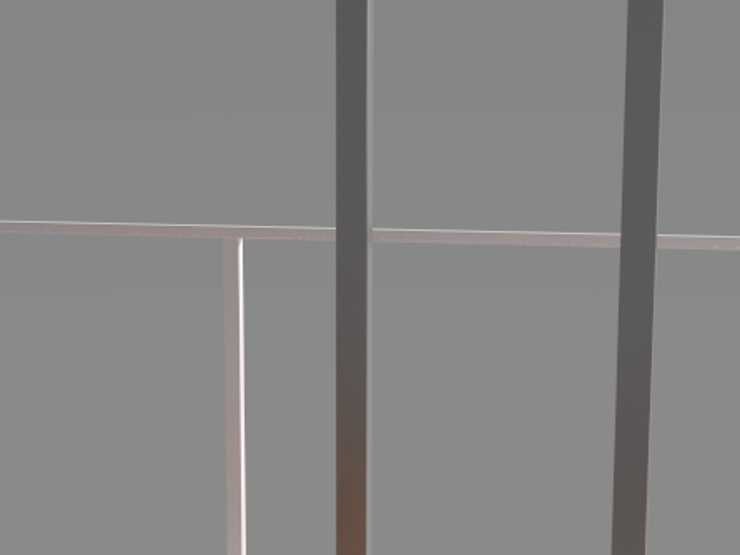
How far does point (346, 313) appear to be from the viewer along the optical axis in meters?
2.32

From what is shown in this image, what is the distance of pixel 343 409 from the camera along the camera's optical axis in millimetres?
2338

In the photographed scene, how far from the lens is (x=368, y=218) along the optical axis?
7.53ft

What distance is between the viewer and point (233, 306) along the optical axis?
10.4ft

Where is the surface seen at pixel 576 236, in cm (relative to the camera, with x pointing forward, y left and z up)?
(299, -40, 8)

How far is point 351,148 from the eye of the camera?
2.28 m

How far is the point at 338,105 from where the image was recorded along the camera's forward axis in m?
2.27

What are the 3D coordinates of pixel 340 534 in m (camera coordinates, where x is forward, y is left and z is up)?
(2.37, 0.05, -0.41)

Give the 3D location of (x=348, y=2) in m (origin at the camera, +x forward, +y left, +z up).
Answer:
(2.25, 0.03, 0.42)

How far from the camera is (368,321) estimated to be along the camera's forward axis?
7.60 feet

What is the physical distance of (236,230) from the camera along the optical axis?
315 centimetres

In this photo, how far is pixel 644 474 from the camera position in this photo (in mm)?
2279
